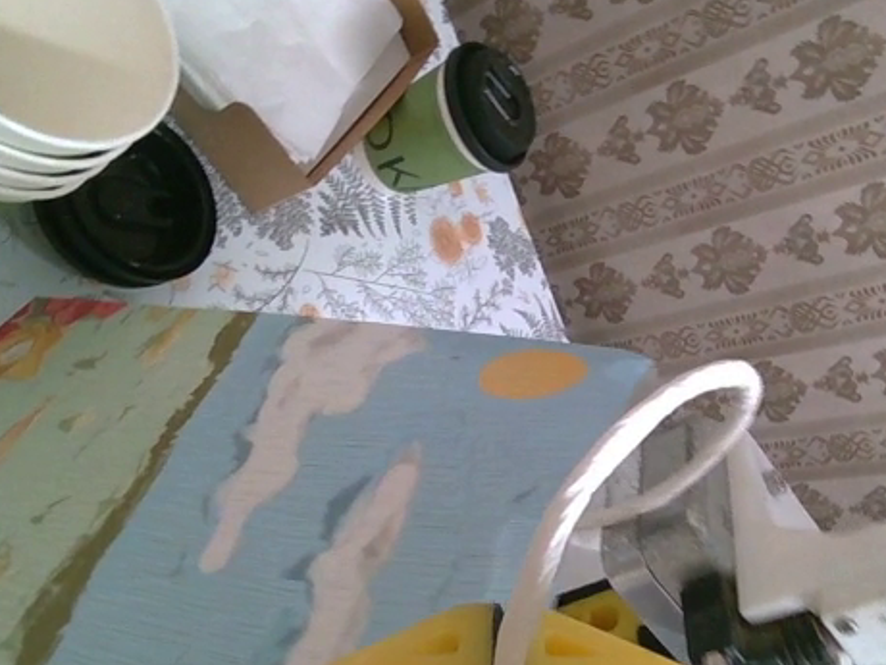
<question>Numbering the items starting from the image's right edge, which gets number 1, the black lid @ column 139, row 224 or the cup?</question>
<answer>the cup</answer>
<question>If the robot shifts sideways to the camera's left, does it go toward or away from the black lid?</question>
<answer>toward</answer>
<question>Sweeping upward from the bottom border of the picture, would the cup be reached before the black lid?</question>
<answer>no</answer>
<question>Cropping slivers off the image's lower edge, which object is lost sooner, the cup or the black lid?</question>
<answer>the black lid</answer>
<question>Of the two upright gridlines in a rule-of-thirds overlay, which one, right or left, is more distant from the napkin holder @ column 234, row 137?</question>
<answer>right</answer>
